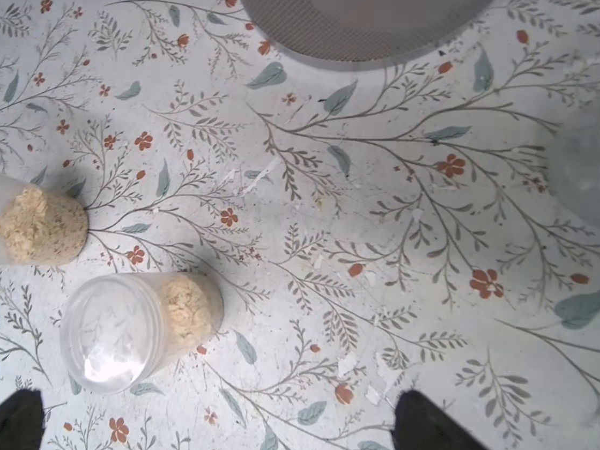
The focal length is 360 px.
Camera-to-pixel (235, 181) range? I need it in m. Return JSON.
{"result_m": 0.290}
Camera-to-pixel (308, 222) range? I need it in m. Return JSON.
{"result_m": 0.283}
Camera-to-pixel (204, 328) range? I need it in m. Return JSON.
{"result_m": 0.242}
